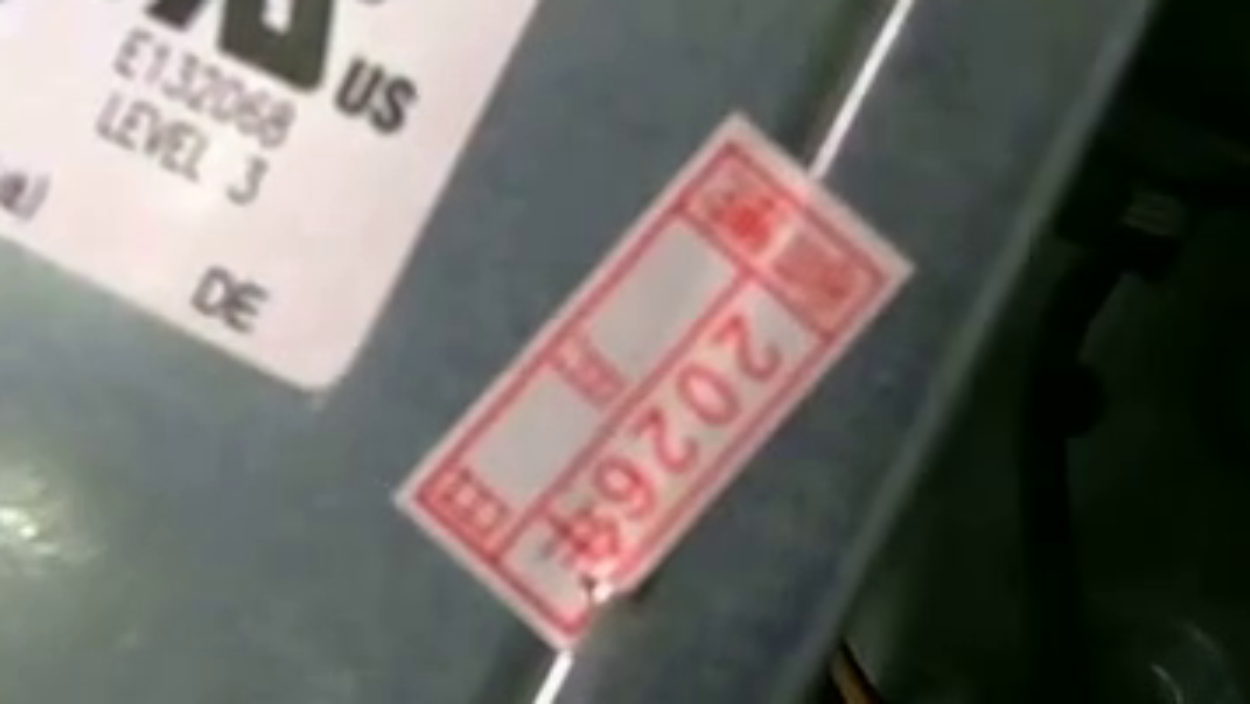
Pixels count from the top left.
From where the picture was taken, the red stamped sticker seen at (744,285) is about 4.0 centimeters away.
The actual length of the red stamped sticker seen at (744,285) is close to 1.5 centimeters.
